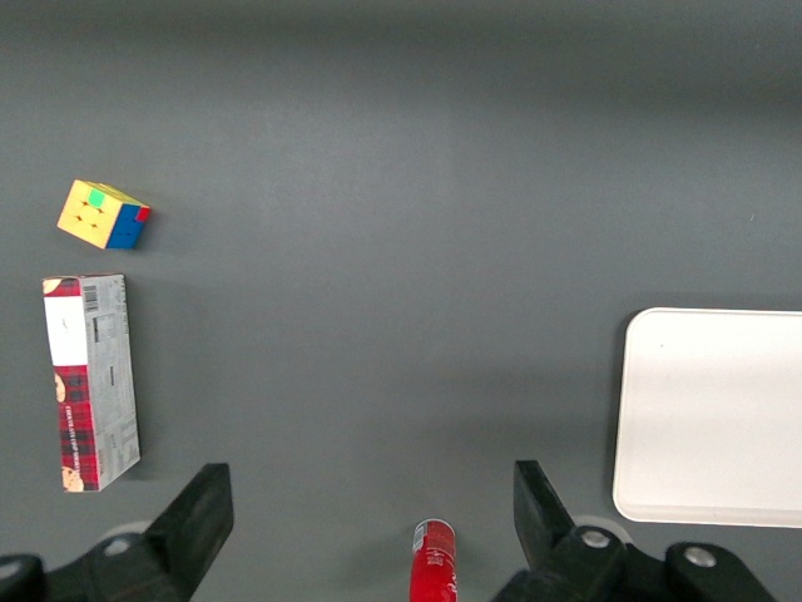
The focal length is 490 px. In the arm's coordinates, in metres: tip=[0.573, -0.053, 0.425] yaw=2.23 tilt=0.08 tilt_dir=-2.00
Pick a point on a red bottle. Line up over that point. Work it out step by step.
Red bottle: at (432, 582)
Where the gripper would land: (405, 315)
Error right in the picture ≈ 0.029 m
Error up in the picture ≈ -0.251 m
Picture right, in the arm's axes = (cos(yaw), sin(yaw)) = (cos(2.23), sin(2.23)) = (-0.612, 0.790)
Picture up, in the arm's axes = (-sin(yaw), cos(yaw)) = (-0.790, -0.612)
Move = error right × picture right + error up × picture up = 0.029 × (-0.612, 0.790) + (-0.251) × (-0.790, -0.612) = (0.181, 0.177) m
Target = tip + move = (0.573, -0.053) + (0.181, 0.177) = (0.754, 0.124) m
Distance to move = √(0.181² + 0.177²) = 0.253 m
Lined up before moving (within 0.02 m)? 0.253 ≥ 0.02, so no
